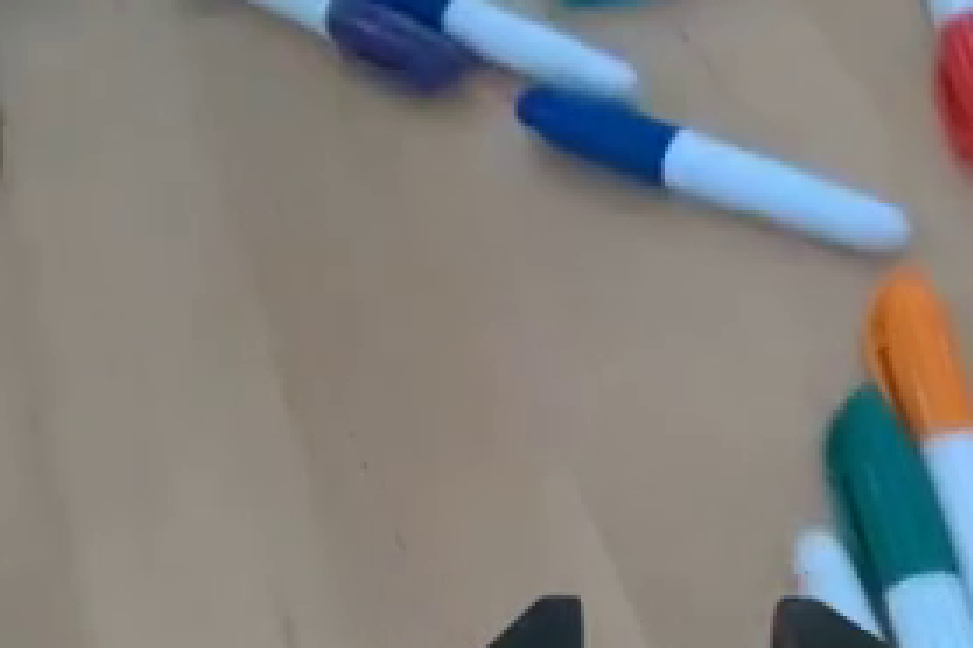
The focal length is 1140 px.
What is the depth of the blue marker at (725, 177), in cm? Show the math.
Physical size ≈ 8.9 cm
Edge pixels: (519, 101), (903, 243)
Apparent size = √((903 − 519)² + (243 − 101)²) = 409 px
Depth = focal length × physical size ÷ apparent size = 1140 × 8.9 ÷ 409 = 24.8 cm
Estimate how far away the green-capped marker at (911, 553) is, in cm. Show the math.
Physical size ≈ 1.4 cm
Edge pixels: (867, 570), (949, 540)
Apparent size = √((949 − 867)² + (570 − 540)²) = 87 px
Depth = focal length × physical size ÷ apparent size = 1140 × 1.4 ÷ 87 = 18.3 cm
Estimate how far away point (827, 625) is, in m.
0.098
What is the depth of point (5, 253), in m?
0.265
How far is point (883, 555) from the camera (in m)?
0.188
